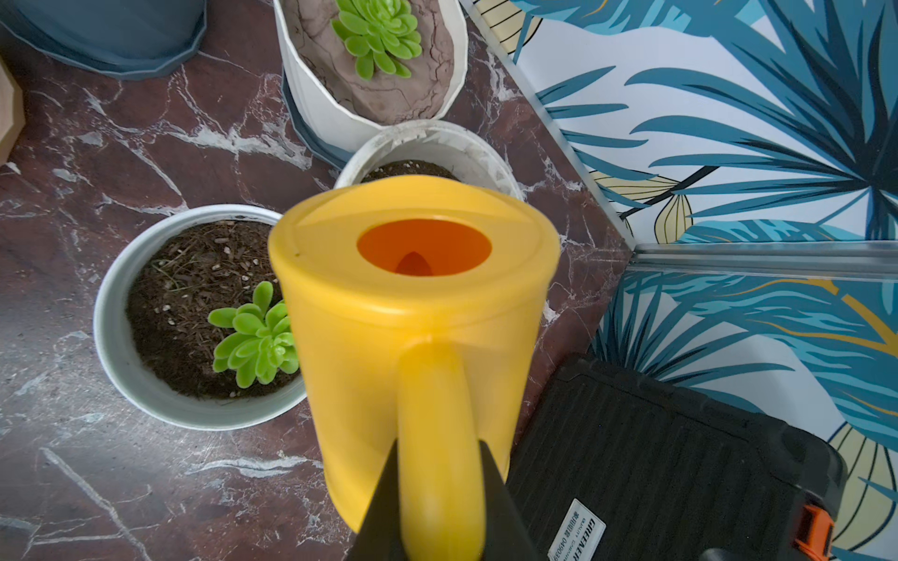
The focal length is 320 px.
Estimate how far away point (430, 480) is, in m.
0.055
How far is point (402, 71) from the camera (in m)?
0.238
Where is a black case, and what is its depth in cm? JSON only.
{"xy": [699, 478], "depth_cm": 30.6}
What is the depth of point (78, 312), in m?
0.247
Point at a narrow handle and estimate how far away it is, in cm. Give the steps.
Pixel: (441, 472)
Opposite edges: (398, 453), (479, 450)
Size in pixels = √((479 − 398)² + (453 − 450)²) = 81 px
Real size ≈ 1.5 cm
Depth = focal length × real size / size in pixels = 320 × 1.5 / 81 = 5.9 cm
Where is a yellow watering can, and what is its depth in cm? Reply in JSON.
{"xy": [441, 340], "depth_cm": 7.5}
